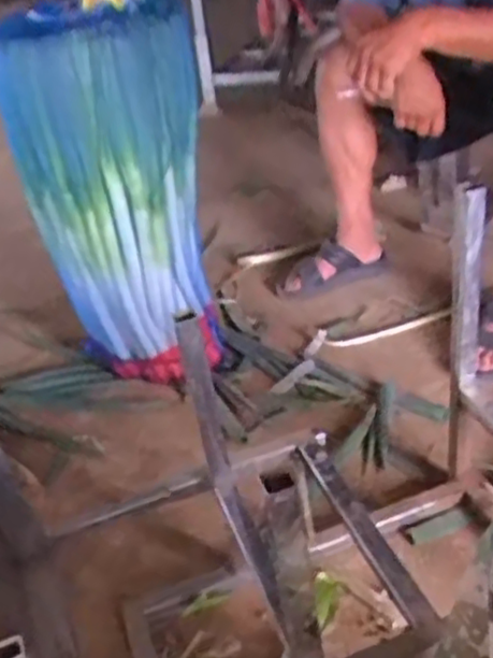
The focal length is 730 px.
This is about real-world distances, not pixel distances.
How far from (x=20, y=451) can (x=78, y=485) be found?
16.0 cm

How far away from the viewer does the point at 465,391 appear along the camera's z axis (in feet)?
3.26

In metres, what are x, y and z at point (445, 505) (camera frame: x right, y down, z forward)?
(0.299, 0.266, 1.072)

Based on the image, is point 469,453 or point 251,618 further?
point 469,453

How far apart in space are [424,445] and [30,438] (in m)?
0.72

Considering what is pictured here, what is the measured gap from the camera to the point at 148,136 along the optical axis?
3.934 feet

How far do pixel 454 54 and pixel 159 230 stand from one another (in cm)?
61.4

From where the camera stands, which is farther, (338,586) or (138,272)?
(138,272)

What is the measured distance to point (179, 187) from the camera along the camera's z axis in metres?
1.31

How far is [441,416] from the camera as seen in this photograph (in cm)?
126.1

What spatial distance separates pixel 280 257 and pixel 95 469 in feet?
2.73

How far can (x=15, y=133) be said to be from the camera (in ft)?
3.95

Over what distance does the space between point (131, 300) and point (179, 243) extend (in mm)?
137

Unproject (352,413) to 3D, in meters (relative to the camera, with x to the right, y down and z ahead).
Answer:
(0.193, 0.153, 1.309)

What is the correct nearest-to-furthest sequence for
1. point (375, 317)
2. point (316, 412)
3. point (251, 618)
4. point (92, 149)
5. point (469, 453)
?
point (251, 618)
point (469, 453)
point (92, 149)
point (316, 412)
point (375, 317)

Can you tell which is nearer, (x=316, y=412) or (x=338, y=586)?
(x=338, y=586)

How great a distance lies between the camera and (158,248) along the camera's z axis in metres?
1.34

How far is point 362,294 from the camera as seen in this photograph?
1.70m

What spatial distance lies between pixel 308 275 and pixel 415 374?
433mm

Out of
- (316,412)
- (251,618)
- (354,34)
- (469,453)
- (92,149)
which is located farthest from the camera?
(354,34)

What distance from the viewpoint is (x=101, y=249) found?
4.254 ft

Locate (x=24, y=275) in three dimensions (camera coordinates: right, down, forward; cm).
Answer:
(-57.3, -13.5, 192.1)

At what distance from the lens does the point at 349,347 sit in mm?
1502
